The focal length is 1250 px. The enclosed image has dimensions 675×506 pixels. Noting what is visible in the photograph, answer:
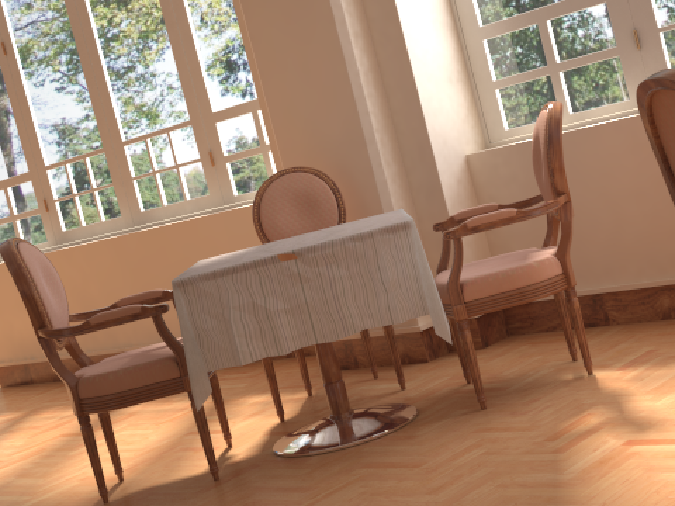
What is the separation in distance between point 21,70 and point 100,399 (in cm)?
413

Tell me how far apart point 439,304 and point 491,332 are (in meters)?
1.39

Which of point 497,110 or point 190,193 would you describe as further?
point 190,193

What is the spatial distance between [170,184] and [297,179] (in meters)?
1.96

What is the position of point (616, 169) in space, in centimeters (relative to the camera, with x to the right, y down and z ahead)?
(108, -32, 477)

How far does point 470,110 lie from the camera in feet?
17.5

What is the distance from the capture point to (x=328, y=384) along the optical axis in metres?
4.30

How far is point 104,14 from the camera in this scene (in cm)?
705

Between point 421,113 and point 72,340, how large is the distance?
1.68m

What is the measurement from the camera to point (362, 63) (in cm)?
517

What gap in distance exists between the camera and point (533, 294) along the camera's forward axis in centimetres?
407

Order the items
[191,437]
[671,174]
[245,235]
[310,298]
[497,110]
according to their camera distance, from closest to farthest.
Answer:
[671,174], [310,298], [191,437], [497,110], [245,235]

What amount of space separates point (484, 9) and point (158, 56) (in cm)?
225

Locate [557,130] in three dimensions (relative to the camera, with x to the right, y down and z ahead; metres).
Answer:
(0.73, -0.41, 4.11)

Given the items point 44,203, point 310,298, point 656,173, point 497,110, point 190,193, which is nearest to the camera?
point 310,298

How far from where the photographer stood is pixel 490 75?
5273 mm

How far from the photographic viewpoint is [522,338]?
17.1 ft

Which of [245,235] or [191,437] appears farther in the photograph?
[245,235]

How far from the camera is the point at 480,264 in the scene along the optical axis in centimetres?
438

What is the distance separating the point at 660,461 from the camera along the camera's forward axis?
3.05 metres

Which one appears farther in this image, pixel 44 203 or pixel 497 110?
pixel 44 203

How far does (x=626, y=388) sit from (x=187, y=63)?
355cm

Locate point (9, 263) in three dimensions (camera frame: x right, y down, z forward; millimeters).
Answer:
(-1069, 32, 4170)
